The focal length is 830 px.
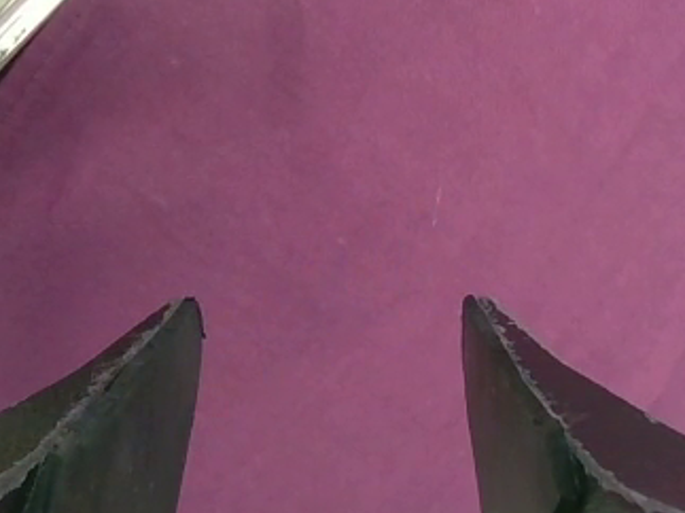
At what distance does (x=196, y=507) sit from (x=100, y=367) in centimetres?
14.8

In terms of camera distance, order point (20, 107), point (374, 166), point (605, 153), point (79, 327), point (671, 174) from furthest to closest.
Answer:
point (671, 174)
point (605, 153)
point (374, 166)
point (79, 327)
point (20, 107)

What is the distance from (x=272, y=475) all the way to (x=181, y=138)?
0.112 meters

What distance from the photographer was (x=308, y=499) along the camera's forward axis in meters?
0.272

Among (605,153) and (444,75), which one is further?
(605,153)

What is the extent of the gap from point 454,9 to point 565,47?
5.2 centimetres

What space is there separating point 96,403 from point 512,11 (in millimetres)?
196

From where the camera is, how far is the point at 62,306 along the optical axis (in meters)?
0.202

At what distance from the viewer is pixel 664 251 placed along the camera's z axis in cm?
33.9

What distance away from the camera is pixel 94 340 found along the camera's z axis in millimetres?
211

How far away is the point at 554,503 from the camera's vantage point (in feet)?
0.265

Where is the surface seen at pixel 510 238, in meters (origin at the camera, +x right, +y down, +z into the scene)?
(0.058, -0.007, 0.285)

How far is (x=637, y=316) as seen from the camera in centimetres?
34.3

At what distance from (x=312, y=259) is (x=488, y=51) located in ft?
0.277

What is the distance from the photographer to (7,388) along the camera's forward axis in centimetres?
20.2

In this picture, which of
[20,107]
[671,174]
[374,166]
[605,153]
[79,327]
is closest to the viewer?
[20,107]

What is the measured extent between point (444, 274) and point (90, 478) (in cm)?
19.4

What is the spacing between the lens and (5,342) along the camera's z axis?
0.197m

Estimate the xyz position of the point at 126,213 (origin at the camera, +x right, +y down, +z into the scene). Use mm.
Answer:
(-52, -11, 204)

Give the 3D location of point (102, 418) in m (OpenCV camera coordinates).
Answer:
(-0.026, 0.018, 0.094)

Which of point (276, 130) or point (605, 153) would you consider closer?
point (276, 130)

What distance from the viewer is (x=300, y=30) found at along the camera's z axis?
0.212 metres

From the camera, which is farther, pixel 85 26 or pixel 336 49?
pixel 336 49
